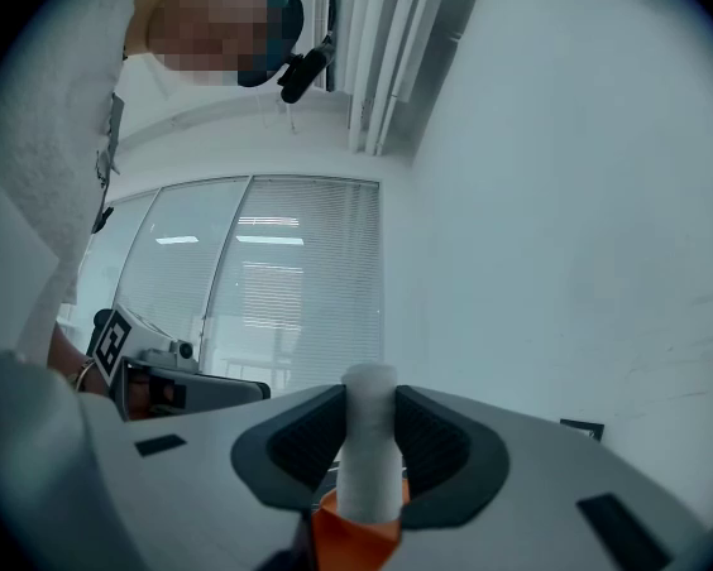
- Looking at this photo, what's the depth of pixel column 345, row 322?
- Pixel column 345, row 322 sits about 1108 millimetres away.
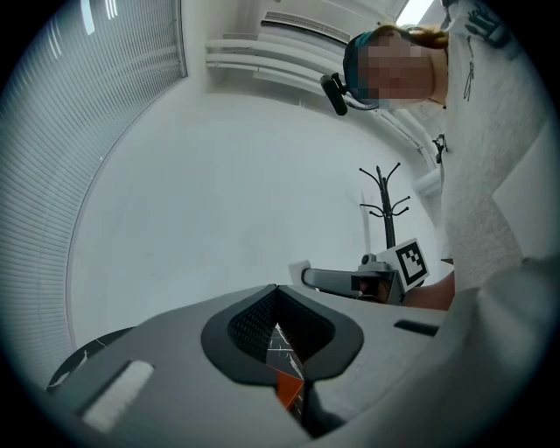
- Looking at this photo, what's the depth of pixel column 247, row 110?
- Pixel column 247, row 110 sits about 1010 millimetres away.
